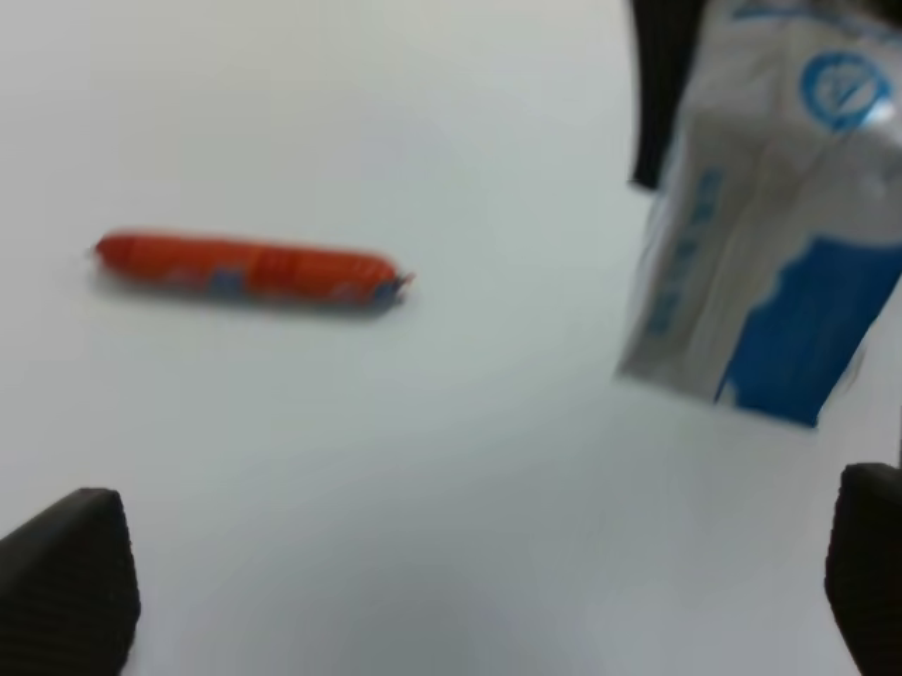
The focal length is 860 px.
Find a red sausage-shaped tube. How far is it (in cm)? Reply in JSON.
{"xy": [247, 272], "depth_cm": 44.2}
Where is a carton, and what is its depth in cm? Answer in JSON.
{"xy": [768, 254], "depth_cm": 15.4}
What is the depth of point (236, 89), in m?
0.522
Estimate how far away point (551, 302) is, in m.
0.449
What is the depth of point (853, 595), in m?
0.114
